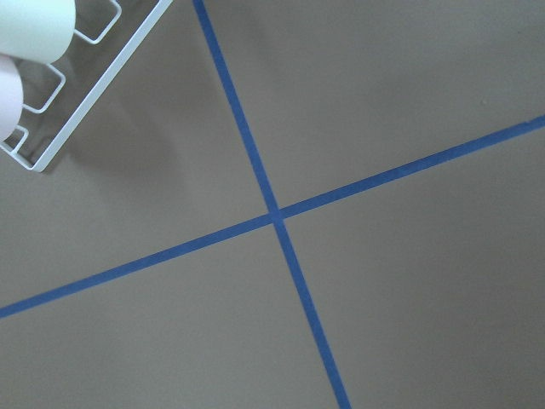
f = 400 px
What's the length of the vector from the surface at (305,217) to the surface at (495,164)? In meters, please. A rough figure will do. 0.17
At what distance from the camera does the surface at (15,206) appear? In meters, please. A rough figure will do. 0.39
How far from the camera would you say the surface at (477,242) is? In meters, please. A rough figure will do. 0.34
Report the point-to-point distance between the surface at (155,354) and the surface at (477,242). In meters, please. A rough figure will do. 0.30
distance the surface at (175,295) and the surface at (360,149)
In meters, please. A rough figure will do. 0.21
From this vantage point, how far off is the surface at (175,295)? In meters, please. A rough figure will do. 0.36
